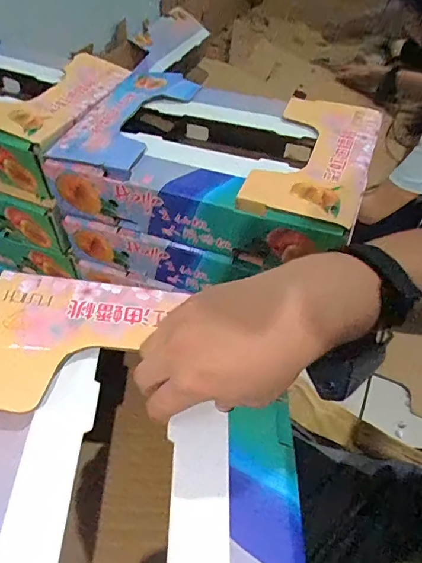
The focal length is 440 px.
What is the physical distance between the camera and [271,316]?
0.837 feet

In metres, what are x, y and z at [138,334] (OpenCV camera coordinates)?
(-0.059, 0.043, 0.356)

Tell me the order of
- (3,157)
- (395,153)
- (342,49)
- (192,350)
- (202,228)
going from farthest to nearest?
1. (342,49)
2. (395,153)
3. (3,157)
4. (202,228)
5. (192,350)

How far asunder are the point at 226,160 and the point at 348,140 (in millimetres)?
161

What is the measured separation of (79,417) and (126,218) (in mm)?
333

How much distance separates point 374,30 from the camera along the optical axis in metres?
1.131

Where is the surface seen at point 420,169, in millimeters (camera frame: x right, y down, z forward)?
(440, -235, 924)

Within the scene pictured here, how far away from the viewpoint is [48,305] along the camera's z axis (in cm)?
35.8

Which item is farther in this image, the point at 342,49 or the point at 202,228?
the point at 342,49

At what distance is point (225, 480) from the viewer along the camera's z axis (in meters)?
0.311

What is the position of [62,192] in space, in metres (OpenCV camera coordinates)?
(-0.205, -0.122, 0.607)

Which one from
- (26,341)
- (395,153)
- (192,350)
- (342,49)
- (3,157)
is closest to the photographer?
(192,350)

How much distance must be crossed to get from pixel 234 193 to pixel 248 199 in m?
0.019

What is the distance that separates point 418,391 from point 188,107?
0.866 metres

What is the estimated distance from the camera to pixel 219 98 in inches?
26.09

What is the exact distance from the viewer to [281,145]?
2.202 ft

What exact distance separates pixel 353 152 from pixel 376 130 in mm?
65

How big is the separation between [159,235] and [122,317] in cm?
25.0

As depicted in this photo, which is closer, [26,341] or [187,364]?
[187,364]

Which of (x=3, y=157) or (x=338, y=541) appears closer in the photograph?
(x=338, y=541)

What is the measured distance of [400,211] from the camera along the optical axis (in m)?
1.048

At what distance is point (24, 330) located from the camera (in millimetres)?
336

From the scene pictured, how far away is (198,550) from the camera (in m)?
0.283
